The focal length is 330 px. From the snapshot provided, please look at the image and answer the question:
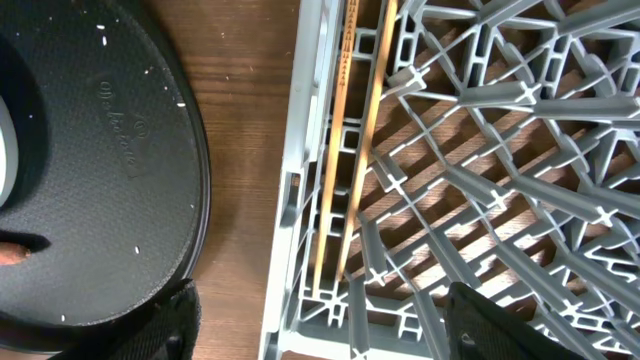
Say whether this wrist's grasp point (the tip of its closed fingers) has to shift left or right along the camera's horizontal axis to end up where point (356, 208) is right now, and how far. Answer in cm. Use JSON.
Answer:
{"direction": "right", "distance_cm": 3.0}

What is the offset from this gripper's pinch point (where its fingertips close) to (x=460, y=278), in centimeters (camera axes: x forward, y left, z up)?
(8.9, -8.2, -2.2)

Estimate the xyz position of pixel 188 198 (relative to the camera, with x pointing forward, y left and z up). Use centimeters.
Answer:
(27.9, 11.1, -1.7)

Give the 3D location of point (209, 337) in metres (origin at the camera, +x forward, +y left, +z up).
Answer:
(0.312, 0.104, -0.153)

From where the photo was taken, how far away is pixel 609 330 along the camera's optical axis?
257 mm

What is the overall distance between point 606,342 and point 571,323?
1.46 inches

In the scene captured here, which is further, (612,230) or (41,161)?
(41,161)

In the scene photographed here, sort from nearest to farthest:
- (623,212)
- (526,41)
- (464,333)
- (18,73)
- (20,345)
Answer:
(464,333), (623,212), (526,41), (18,73), (20,345)

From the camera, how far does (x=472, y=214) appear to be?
24.1 cm

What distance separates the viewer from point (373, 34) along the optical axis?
22.3 centimetres

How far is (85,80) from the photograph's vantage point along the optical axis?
267 millimetres

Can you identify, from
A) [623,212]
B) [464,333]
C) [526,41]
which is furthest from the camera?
[526,41]

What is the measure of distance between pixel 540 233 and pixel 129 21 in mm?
350

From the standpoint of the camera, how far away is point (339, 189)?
24.7 centimetres

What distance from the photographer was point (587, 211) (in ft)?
0.557

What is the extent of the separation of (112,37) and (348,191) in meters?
0.224

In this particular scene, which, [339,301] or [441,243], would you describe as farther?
[339,301]

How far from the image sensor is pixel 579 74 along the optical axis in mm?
228

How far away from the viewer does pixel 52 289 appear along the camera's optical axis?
314 mm

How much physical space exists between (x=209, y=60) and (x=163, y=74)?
0.128 feet

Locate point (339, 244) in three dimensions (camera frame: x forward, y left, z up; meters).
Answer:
(0.275, -0.019, -0.055)

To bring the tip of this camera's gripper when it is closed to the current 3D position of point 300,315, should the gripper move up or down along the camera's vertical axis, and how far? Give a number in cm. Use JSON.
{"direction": "down", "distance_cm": 8.3}

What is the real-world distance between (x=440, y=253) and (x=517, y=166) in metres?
0.098

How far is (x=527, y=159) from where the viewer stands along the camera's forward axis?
0.817ft

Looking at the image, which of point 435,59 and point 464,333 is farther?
point 435,59

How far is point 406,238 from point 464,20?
0.171 meters

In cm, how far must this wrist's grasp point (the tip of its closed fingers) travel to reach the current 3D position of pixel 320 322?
20.3
